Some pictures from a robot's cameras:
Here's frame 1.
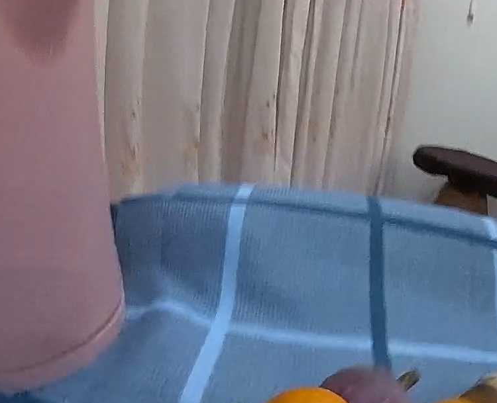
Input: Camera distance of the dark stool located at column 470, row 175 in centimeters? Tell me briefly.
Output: That's 180 centimetres.
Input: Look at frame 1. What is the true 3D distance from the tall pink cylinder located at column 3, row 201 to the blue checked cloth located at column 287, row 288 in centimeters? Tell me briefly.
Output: They're about 19 centimetres apart.
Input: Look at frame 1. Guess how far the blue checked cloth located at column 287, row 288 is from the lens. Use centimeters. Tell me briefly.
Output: 28 centimetres, roughly.
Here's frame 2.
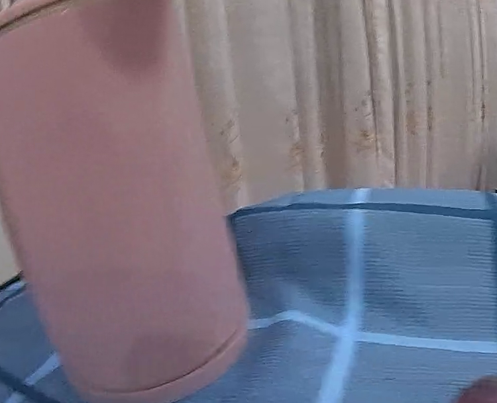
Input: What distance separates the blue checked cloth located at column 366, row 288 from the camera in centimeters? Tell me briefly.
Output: The camera is 27 centimetres from the blue checked cloth located at column 366, row 288.
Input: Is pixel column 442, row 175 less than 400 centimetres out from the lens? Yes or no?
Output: Yes
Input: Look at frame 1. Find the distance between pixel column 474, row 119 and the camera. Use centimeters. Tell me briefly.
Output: It's about 223 centimetres away.
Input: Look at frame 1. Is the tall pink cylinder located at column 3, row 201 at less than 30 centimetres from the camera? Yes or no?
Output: Yes
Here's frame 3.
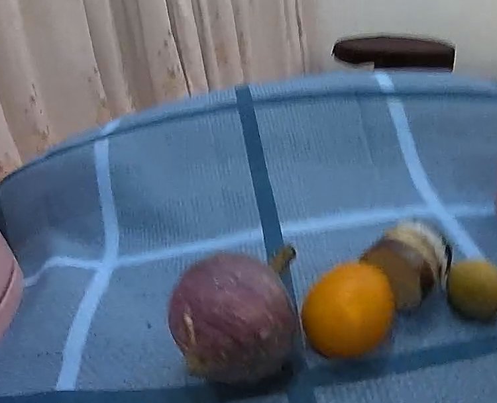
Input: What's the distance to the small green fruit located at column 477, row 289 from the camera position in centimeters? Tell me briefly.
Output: It's about 15 centimetres away.
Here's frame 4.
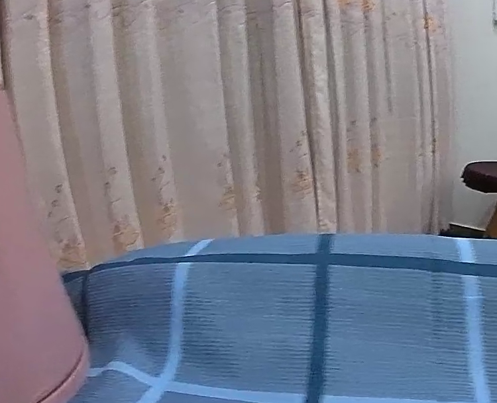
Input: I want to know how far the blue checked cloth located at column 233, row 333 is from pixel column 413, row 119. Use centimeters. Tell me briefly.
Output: approx 196 centimetres
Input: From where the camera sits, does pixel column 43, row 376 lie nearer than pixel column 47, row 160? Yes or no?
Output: Yes
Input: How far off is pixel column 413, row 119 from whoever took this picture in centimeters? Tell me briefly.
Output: Its depth is about 196 centimetres.
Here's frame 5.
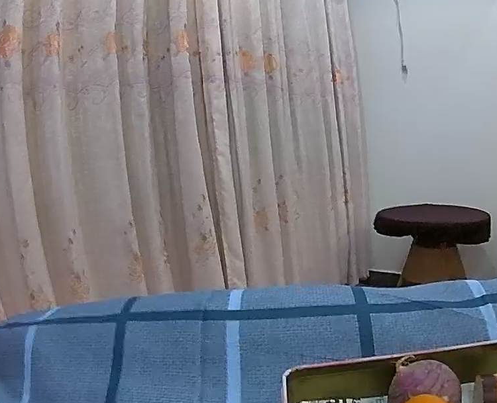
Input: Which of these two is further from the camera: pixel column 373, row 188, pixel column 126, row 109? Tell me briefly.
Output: Pixel column 373, row 188 is further.
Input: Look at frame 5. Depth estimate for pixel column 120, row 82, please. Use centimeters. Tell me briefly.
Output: Its depth is about 125 centimetres.
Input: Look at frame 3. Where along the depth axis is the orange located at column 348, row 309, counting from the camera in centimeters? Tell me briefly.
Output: Roughly 14 centimetres from the viewpoint.
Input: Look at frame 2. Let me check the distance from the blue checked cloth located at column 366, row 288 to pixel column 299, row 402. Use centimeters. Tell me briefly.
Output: Roughly 11 centimetres in a straight line.
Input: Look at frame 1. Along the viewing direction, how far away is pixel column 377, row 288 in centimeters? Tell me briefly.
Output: I'd say 27 centimetres.
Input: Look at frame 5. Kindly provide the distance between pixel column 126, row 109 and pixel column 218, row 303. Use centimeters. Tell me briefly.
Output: It's about 107 centimetres.
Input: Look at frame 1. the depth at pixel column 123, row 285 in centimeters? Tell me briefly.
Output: It's roughly 30 centimetres from the lens.
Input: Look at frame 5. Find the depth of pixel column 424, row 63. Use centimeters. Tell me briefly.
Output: That's 227 centimetres.
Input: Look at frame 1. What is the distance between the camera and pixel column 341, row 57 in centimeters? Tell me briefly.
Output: It's 174 centimetres away.
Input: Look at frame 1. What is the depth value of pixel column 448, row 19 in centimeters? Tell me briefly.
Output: That's 216 centimetres.
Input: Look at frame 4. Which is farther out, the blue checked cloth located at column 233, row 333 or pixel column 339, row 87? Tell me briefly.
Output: Pixel column 339, row 87, by depth.
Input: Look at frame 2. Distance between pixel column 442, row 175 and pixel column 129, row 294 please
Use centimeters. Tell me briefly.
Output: Best guess: 194 centimetres.
